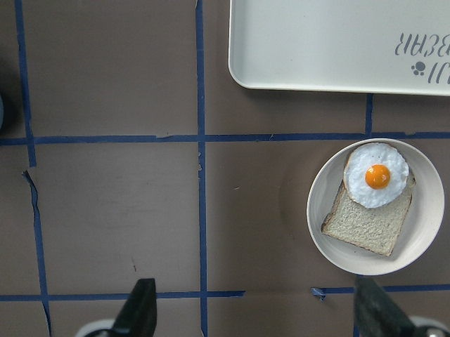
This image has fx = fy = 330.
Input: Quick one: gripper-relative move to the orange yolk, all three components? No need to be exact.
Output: Right 189 mm / up 18 mm / forward 287 mm
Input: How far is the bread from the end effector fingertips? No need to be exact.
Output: 369 mm
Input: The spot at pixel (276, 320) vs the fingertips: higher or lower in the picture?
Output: Lower
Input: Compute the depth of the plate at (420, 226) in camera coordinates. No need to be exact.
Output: 477 mm
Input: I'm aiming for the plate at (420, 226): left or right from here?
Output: Right
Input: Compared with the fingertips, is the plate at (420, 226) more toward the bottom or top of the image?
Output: Top
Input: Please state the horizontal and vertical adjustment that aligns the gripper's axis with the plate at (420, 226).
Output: Right 269 mm / down 61 mm
